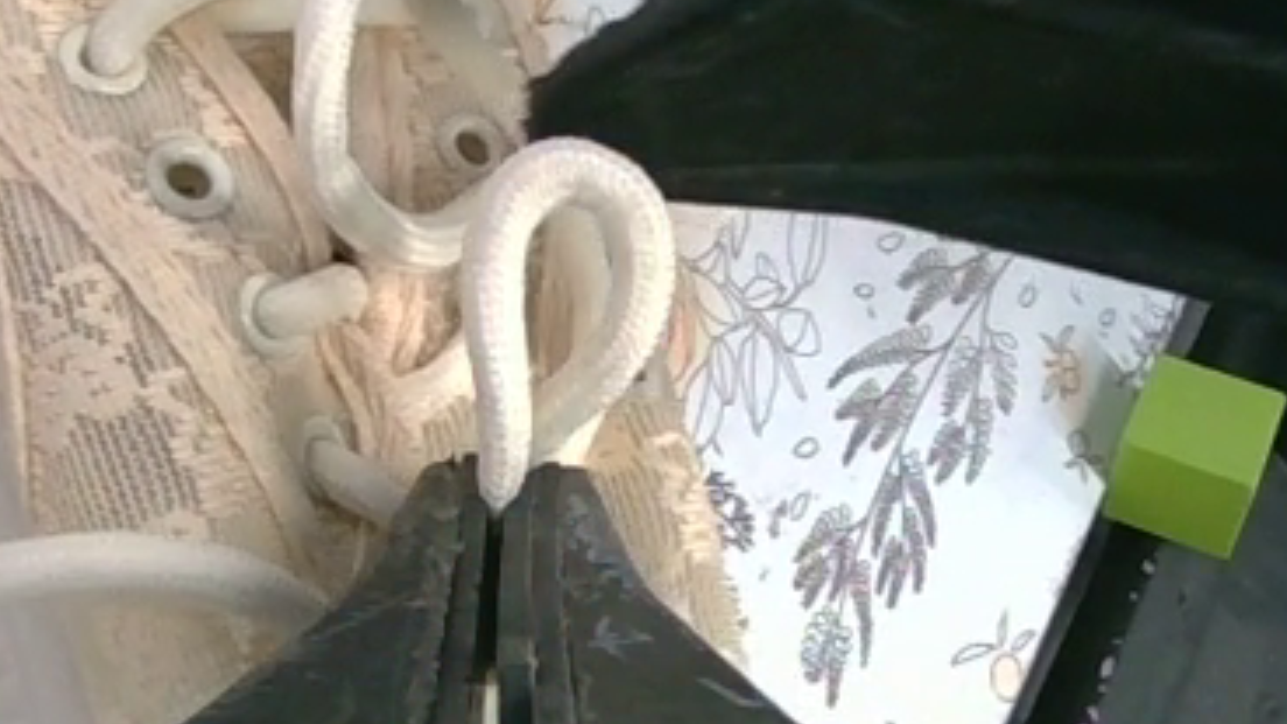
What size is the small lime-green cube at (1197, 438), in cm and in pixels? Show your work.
Real span ≈ 3.4 cm
Edge pixels: (1164, 535), (1220, 374)
Apparent span = √((1220 − 1164)² + (535 − 374)²) = 170 px
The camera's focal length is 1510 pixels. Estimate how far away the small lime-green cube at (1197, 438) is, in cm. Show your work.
Distance from the camera = focal length × real span ÷ apparent span = 1510 × 3.4 ÷ 170 = 30.2 cm
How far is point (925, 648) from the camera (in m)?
0.262
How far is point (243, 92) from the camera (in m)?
0.156
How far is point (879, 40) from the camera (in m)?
0.119
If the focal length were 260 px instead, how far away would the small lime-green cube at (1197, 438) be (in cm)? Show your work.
Distance from the camera = focal length × real span ÷ apparent span = 260 × 3.4 ÷ 170 = 5.2 cm
